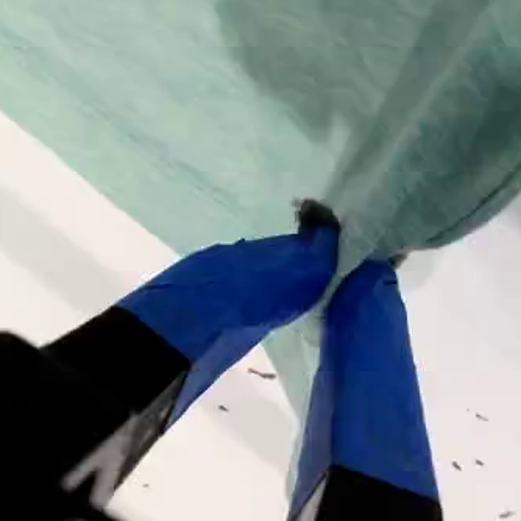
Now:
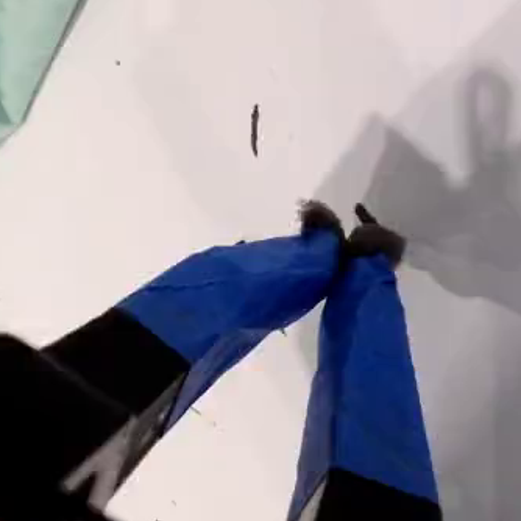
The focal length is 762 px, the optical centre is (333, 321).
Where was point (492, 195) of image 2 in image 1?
out of view
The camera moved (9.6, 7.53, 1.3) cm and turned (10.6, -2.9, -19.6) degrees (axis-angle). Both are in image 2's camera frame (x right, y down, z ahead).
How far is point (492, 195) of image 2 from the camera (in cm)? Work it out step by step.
Match in image 1: out of view, so can't triangulate
Estimated depth ≈ 14.4 cm
